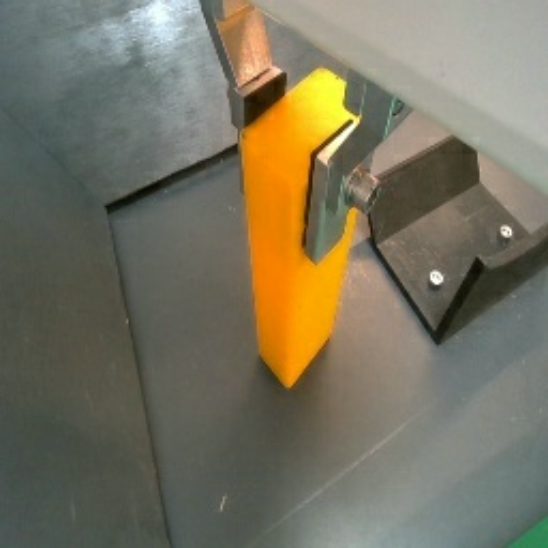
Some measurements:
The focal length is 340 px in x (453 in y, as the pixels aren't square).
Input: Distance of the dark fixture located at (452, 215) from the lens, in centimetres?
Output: 29.3cm or so.
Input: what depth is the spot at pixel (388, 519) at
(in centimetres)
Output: The depth is 20.1cm.
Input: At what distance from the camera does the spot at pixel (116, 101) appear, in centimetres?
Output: Its depth is about 31.3cm.
